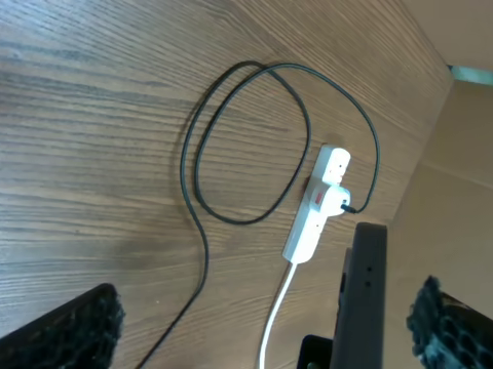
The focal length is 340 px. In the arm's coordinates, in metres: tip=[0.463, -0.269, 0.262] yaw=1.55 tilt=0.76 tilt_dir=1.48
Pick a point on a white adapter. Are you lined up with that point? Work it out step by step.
White adapter: at (326, 195)
Where the gripper would land if lowered straight down: (40, 108)
Error right in the image ≈ 0.317 m
Error up in the image ≈ -0.182 m
Image right, in the arm's axes = (cos(yaw), sin(yaw)) = (cos(1.55), sin(1.55)) = (0.021, 1.000)
Image up, in the arm's axes = (-sin(yaw), cos(yaw)) = (-1.000, 0.021)
Move = error right × image right + error up × image up = 0.317 × (0.021, 1.000) + (-0.182) × (-1.000, 0.021) = (0.189, 0.313) m
Goal = tip + move = (0.463, -0.269) + (0.189, 0.313) = (0.652, 0.044) m
Length of the move = √(0.189² + 0.313²) = 0.366 m
Lined up (within 0.02 m)? 0.366 ≥ 0.02, so no
